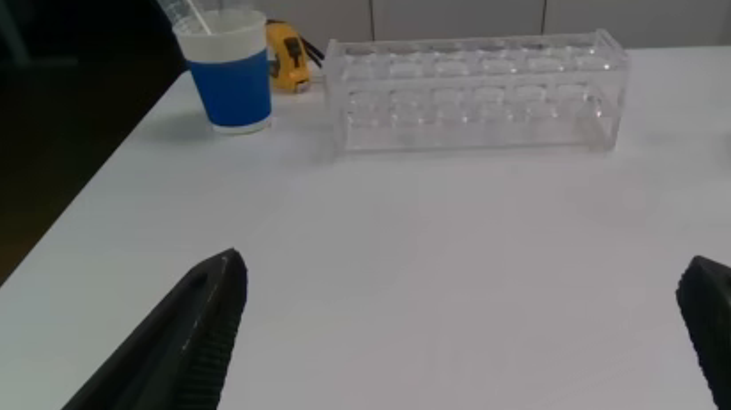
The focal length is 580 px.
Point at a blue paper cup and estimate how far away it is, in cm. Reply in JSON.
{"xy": [224, 54], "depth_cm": 47.4}
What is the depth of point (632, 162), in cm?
45.7
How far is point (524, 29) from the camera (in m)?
1.331
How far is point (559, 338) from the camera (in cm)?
31.3
